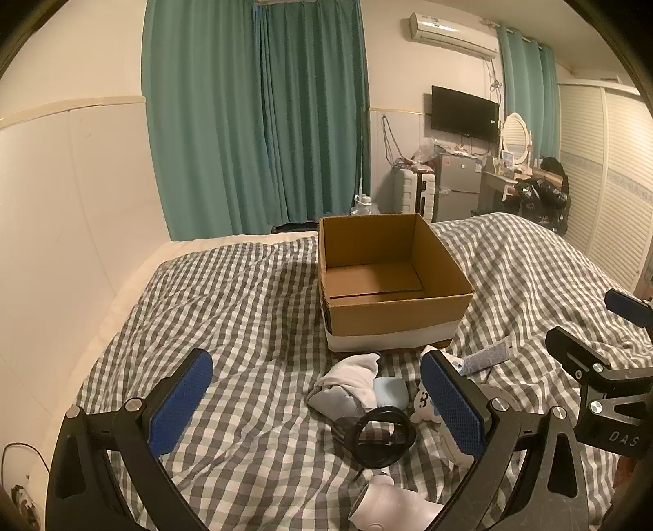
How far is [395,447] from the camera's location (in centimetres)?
19.2

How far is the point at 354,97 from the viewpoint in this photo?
1789mm

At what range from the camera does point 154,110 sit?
0.639 metres

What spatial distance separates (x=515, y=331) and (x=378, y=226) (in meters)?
0.292

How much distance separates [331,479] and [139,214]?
81.7 cm

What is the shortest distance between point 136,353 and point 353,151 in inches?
88.69

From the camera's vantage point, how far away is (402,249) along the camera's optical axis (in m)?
0.463

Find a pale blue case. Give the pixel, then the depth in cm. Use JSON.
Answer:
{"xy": [390, 392], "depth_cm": 27.5}

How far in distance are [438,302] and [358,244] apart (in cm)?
22.5

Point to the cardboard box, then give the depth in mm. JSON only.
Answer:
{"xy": [392, 282], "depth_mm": 440}

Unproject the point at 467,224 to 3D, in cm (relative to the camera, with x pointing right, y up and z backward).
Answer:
(34.1, 12.9, -48.8)

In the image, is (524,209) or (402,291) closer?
(402,291)

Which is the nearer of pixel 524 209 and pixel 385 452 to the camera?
pixel 385 452

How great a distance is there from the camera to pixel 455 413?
2.74 inches

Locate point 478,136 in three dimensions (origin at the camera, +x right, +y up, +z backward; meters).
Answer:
(1.478, 1.323, -1.669)

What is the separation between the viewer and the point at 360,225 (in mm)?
437

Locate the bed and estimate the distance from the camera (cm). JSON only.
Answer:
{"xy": [229, 327], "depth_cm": 34.6}

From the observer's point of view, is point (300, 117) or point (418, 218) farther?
point (300, 117)

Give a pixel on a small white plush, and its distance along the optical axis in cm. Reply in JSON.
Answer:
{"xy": [425, 404], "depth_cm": 23.4}

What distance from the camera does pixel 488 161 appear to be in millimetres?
1735

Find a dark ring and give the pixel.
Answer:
[378,437]

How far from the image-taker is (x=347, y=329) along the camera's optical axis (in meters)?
0.289
